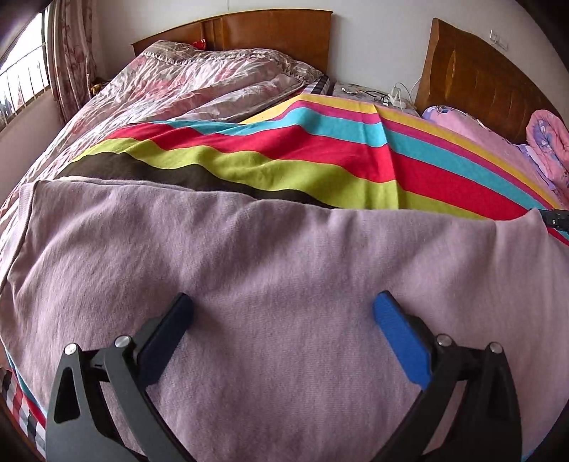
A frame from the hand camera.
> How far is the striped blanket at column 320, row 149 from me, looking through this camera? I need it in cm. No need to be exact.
20 cm
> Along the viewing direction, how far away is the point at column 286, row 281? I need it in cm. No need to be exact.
11 cm
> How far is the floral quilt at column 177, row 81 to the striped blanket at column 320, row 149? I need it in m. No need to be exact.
1.15 m
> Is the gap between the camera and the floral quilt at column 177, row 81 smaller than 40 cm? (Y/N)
N
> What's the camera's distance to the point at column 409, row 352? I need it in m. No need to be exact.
0.07 m
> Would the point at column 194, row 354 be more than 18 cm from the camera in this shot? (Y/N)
N
